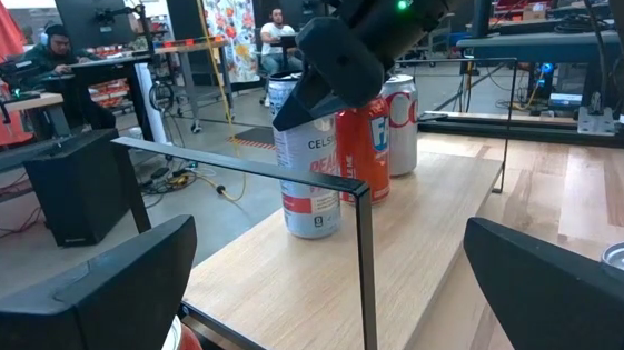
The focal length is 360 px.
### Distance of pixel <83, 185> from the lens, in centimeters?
The camera is 208.2 centimeters from pixel <83, 185>.

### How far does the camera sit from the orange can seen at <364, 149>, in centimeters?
Estimated at 38.7 centimeters.

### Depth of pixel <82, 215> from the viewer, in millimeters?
The depth is 2076 millimeters.

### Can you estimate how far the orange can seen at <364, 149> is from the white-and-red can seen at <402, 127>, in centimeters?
About 9.3 centimeters apart.

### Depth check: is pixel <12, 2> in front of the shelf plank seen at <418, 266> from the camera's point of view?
no

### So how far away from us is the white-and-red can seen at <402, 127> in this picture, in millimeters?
About 453 millimeters from the camera.

